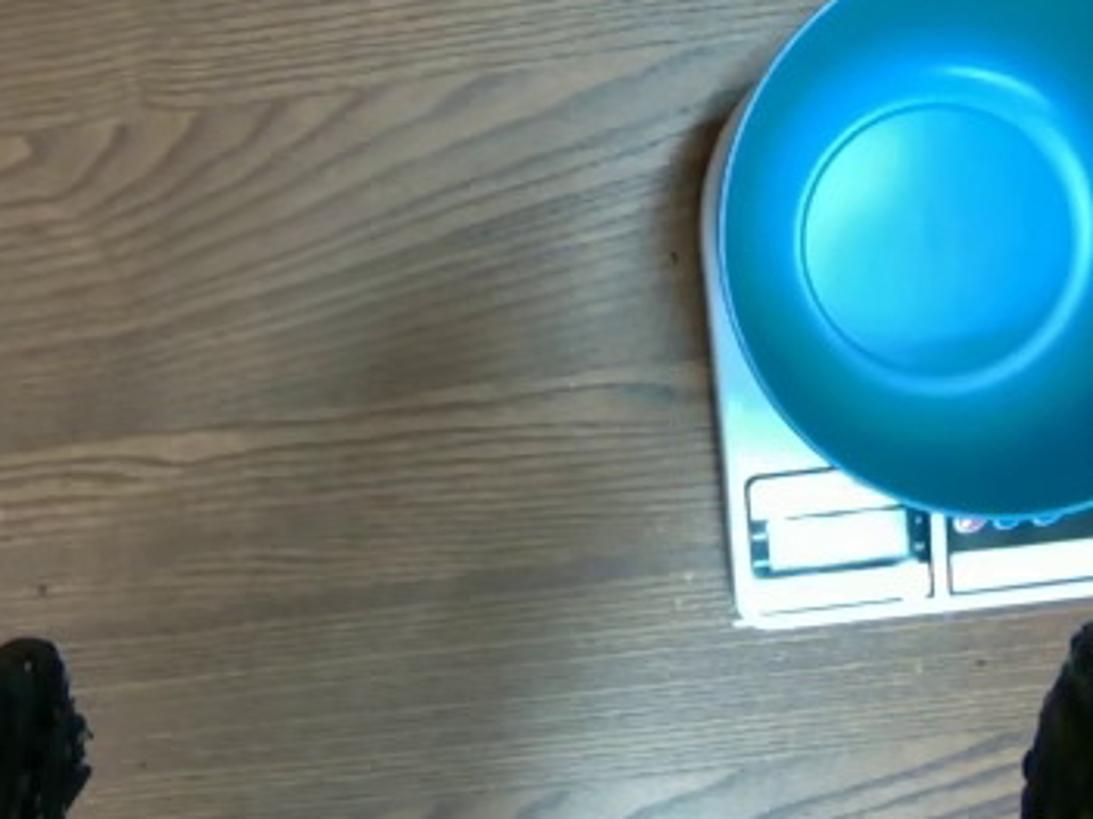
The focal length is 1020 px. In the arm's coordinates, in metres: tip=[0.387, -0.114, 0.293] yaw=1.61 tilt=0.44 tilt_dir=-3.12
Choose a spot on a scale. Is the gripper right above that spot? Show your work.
Scale: at (842, 558)
Going straight down, the gripper lands at: (563, 413)
Offset right in the picture ~ 0.105 m
Offset up in the picture ~ -0.052 m
Picture right, in the arm's axes = (cos(yaw), sin(yaw)) = (cos(1.61), sin(1.61)) = (-0.039, 0.999)
Picture up, in the arm's axes = (-sin(yaw), cos(yaw)) = (-0.999, -0.039)
Move = offset right * picture right + offset up * picture up = 0.105 * (-0.039, 0.999) + (-0.052) * (-0.999, -0.039) = (0.048, 0.107) m
Target = tip + move = (0.387, -0.114) + (0.048, 0.107) = (0.435, -0.007) m
Length of the move = sqrt(0.048**2 + 0.107**2) = 0.117 m
Lined up (within 0.02 m)? 0.117 >= 0.02, so no
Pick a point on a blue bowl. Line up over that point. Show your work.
Blue bowl: at (1016, 185)
Going straight down, the gripper lands at: (563, 413)
Offset right in the picture ~ 0.159 m
Offset up in the picture ~ 0.086 m
Picture right, in the arm's axes = (cos(yaw), sin(yaw)) = (cos(1.61), sin(1.61)) = (-0.039, 0.999)
Picture up, in the arm's axes = (-sin(yaw), cos(yaw)) = (-0.999, -0.039)
Move = offset right * picture right + offset up * picture up = 0.159 * (-0.039, 0.999) + 0.086 * (-0.999, -0.039) = (-0.092, 0.155) m
Target = tip + move = (0.387, -0.114) + (-0.092, 0.155) = (0.295, 0.041) m
Length of the move = sqrt((-0.092)**2 + 0.155**2) = 0.180 m
Lined up already (within 0.02 m)? 0.180 >= 0.02, so no
